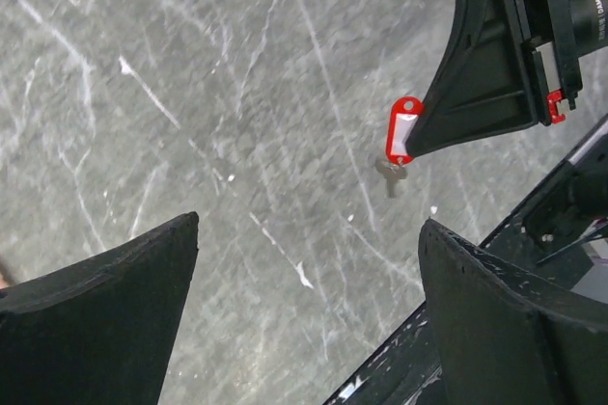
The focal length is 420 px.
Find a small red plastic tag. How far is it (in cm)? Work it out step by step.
Pixel: (405, 110)
Opposite edges: (396, 164), (409, 96)
Apparent span = sqrt((409 - 396)^2 + (164 - 96)^2) = 69 px
True span ≈ 4.8 cm
Depth = focal length * true span / apparent span = 420 * 4.8 / 69 = 29.2 cm
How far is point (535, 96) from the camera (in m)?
0.244
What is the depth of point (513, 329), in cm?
7.3
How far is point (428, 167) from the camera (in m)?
0.516
